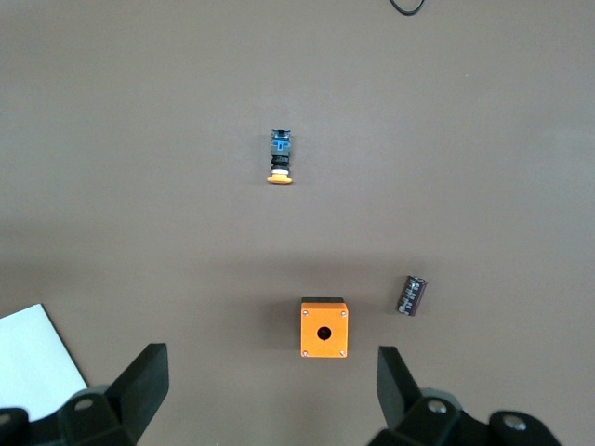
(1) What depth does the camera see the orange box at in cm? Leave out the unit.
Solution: 56
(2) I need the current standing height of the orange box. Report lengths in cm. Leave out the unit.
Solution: 6
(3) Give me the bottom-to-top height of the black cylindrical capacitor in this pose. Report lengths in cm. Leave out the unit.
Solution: 3
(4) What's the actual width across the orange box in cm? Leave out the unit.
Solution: 7
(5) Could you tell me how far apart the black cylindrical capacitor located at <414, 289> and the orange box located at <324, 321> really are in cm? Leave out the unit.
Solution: 16
